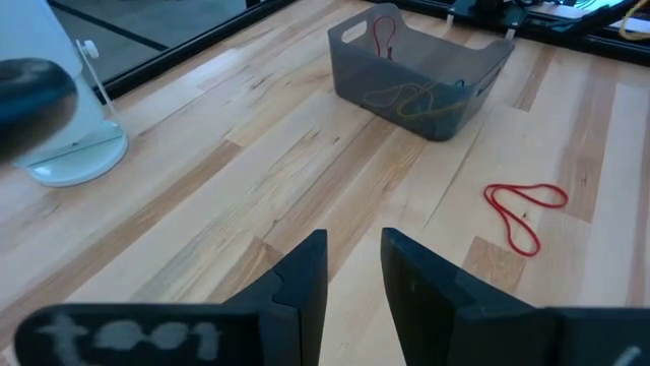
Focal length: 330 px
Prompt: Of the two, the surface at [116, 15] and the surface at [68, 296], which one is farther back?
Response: the surface at [116, 15]

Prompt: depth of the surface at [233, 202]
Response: 336 millimeters

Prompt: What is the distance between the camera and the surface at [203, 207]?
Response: 332 millimeters

